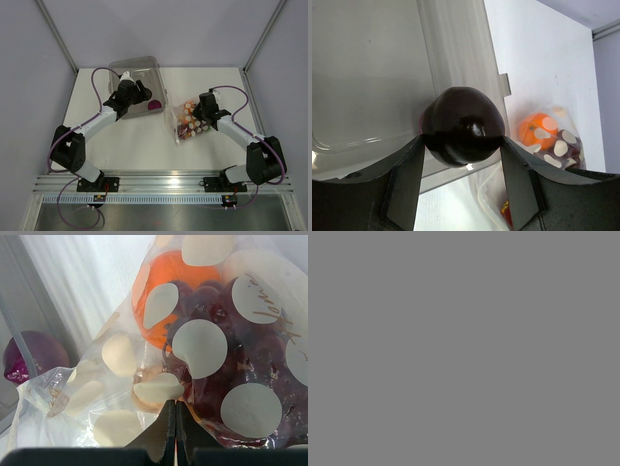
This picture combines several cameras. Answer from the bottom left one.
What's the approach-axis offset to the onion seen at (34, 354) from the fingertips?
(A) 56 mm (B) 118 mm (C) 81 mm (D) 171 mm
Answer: C
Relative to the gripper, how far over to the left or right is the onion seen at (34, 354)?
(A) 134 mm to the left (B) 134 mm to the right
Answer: A
